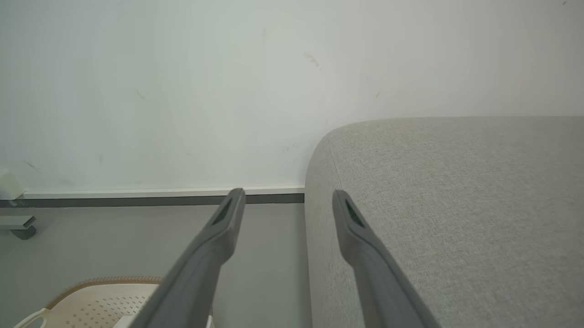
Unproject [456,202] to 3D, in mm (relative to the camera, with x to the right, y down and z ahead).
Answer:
(166, 40, 219)

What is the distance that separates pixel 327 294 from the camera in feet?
0.74

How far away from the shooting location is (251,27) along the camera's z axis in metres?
0.45

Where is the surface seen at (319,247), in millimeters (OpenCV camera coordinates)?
(36, 103, 273)

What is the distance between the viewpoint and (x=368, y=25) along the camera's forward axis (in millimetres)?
443

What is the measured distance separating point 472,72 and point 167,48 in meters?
0.67

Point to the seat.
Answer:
(456, 192)

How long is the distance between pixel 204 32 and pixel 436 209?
0.51 m

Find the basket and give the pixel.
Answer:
(91, 296)

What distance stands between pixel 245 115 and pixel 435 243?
0.47 meters

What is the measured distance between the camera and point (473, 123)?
35.3cm

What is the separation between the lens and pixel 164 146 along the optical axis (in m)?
0.61

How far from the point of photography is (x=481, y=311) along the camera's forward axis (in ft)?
0.47

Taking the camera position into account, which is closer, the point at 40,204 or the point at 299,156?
the point at 299,156

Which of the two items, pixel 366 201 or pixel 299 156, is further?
pixel 299 156

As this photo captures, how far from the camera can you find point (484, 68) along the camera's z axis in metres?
0.48

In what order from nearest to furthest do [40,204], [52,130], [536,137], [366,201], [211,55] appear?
1. [366,201]
2. [536,137]
3. [211,55]
4. [52,130]
5. [40,204]

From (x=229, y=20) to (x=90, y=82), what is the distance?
36.8 centimetres

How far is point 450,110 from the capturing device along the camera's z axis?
54.2 centimetres
